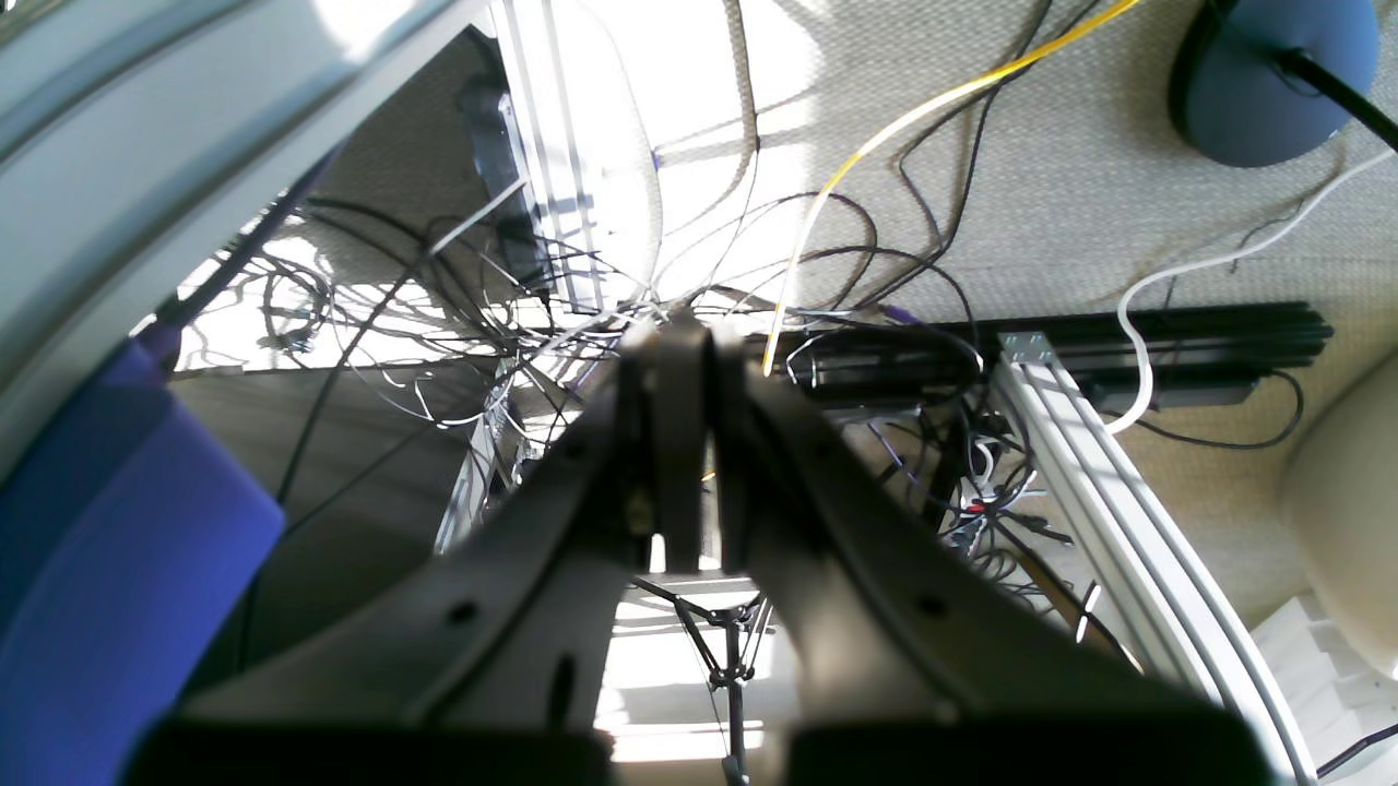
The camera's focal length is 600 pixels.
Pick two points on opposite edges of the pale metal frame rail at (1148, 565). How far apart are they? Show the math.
Physical size ≈ 8.3 cm
Opposite edges: (1106, 594), (1186, 540)
Size in the image = sqrt((1186 - 1106)^2 + (594 - 540)^2) = 97 px
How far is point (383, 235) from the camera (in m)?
0.70
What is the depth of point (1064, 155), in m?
0.64
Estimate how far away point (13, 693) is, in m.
0.09
